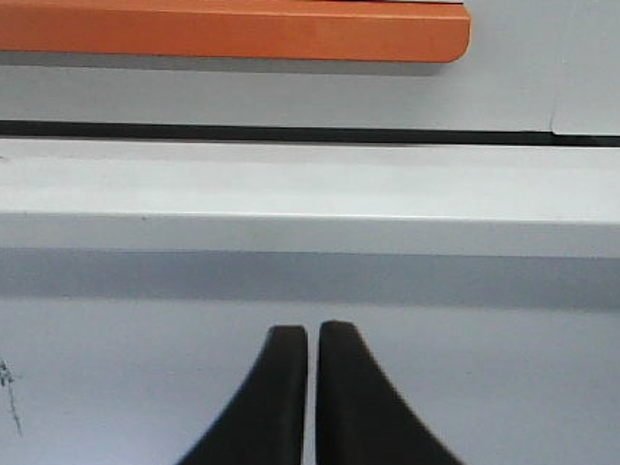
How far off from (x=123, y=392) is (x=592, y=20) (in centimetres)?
29.0

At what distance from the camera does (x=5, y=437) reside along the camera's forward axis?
0.38m

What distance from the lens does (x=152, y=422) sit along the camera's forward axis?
0.38 metres

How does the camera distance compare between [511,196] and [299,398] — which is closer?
[299,398]

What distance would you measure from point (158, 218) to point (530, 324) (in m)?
0.19

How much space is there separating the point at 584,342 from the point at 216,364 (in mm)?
184

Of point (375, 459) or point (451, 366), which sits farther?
point (451, 366)

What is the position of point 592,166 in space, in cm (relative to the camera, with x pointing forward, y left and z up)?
(34.1, -13.6, 3.2)

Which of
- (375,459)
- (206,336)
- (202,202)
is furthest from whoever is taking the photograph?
(206,336)

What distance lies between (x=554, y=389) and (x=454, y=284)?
91 mm

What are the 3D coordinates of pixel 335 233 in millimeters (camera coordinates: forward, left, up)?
(311, -12, -1)

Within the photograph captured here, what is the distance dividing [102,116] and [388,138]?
0.472ft

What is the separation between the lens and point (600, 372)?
36.8 cm

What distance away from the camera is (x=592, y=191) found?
0.32 m

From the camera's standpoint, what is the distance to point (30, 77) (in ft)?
1.12

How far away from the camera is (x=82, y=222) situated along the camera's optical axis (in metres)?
0.31

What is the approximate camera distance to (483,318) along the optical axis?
1.137 ft

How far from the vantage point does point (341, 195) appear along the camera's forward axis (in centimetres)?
31.7

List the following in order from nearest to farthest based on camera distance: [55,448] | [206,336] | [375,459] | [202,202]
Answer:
[375,459] → [202,202] → [206,336] → [55,448]

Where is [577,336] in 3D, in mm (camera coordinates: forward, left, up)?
(358, -134, -52)

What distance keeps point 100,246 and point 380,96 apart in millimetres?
150

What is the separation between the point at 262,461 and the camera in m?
0.08

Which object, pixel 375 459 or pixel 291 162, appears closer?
pixel 375 459
